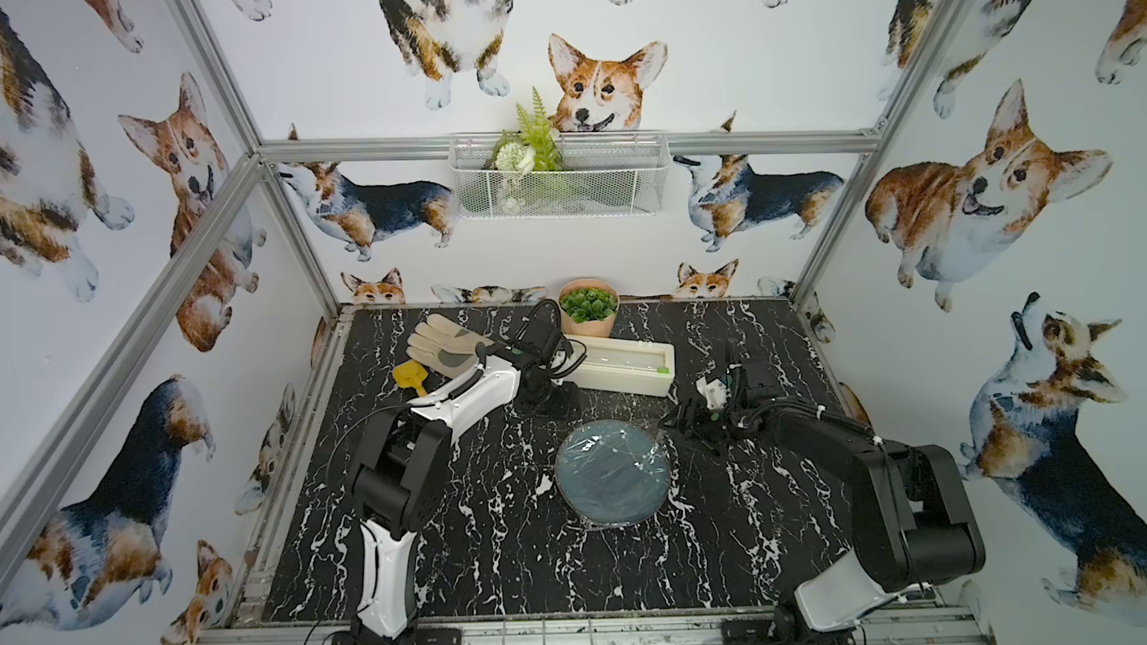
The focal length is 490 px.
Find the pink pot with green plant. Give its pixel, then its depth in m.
(588, 307), 1.034 m
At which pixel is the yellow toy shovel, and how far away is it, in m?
(410, 374), 1.088 m
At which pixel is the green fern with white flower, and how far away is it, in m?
(531, 146), 0.835 m
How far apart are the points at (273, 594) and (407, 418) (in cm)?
51.6
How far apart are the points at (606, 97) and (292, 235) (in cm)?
71.4
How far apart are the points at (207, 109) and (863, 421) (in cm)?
138.1
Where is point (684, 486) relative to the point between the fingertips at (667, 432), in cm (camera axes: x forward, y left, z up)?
-0.6, -3.0, -10.1
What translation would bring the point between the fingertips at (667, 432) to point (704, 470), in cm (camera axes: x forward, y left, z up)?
1.5, -7.5, -7.7
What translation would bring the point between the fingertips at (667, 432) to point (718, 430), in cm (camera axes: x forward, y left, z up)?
-12.0, -5.5, 2.4
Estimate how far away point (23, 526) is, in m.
0.484
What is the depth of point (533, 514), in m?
0.902
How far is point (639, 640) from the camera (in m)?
0.770
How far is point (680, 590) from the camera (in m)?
0.816
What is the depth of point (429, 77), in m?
0.863
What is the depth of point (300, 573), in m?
0.836
